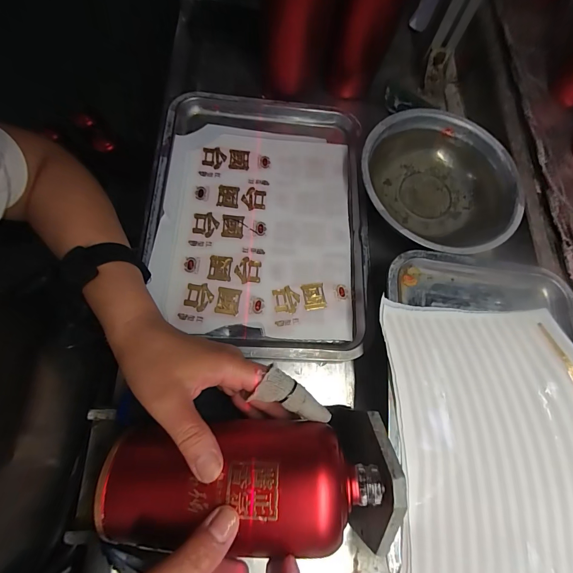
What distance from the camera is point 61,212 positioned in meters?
0.294

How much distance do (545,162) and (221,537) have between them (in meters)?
0.571

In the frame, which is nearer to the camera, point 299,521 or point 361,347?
point 299,521

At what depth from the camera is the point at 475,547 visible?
10.82 inches

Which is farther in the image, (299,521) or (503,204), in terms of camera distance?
(503,204)

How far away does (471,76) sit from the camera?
0.595m

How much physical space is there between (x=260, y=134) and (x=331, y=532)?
1.463 feet

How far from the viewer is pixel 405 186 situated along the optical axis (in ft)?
1.450

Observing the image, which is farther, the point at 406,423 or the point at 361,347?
the point at 361,347

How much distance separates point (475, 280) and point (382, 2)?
35.6 centimetres

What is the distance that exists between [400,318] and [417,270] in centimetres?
6.9

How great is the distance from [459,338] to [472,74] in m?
0.528

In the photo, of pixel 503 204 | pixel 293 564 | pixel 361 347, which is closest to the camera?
pixel 293 564

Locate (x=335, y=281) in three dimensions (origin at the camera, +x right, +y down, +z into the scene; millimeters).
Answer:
(59, -6, 393)

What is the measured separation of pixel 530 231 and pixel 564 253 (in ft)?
0.165

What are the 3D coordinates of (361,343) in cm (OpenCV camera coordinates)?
(8.3, 6.2, 36.2)

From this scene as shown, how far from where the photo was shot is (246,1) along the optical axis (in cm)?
50.7

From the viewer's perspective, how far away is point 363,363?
35.3 cm

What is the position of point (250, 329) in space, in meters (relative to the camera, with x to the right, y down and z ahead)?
(-0.040, 0.048, 0.366)

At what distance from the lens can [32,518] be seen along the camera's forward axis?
257 mm

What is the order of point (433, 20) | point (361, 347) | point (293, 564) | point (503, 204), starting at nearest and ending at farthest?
point (293, 564) < point (361, 347) < point (503, 204) < point (433, 20)

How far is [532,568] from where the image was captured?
0.269m

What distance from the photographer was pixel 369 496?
228mm
